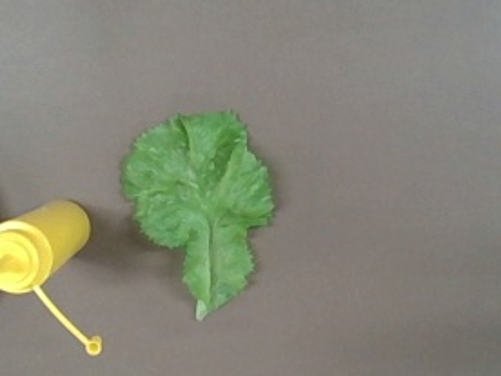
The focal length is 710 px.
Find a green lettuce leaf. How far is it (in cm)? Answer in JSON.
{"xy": [196, 186], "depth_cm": 56.6}
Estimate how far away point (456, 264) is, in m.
0.587
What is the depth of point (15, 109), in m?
0.581
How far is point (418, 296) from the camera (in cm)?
59.2
